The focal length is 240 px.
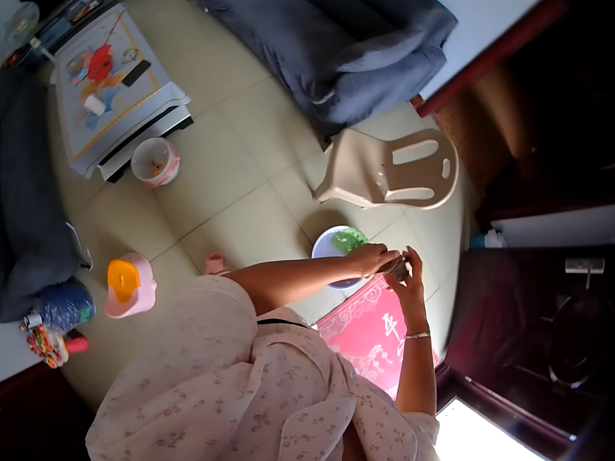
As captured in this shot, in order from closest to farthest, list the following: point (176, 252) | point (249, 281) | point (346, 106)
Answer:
point (249, 281), point (346, 106), point (176, 252)

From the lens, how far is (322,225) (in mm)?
1335

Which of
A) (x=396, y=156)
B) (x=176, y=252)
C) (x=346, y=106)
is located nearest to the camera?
(x=346, y=106)

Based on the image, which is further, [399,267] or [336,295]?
[336,295]

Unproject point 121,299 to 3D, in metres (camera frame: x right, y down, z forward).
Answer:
(-0.986, 0.389, 0.980)

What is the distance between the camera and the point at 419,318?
0.424 m

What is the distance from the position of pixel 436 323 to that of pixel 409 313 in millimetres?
1466

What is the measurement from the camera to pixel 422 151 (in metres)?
0.914

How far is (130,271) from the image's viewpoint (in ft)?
3.290

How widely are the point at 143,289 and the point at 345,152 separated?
1.233 m

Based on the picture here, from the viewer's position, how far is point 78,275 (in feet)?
3.356

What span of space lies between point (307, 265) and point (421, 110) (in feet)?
5.718

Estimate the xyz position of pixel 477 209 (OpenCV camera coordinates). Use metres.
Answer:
(1.384, -0.156, 1.587)

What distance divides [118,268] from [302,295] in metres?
1.166

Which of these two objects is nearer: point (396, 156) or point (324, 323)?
point (396, 156)

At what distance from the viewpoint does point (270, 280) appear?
33.7cm

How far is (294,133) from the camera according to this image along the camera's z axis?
127.6cm

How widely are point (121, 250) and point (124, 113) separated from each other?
94.8cm

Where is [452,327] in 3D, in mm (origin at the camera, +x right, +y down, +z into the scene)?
(1173, 759, 1551)

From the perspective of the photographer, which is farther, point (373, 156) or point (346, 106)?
point (373, 156)

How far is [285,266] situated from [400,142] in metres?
0.948

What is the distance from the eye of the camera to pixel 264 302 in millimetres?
336

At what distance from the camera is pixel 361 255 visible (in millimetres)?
450
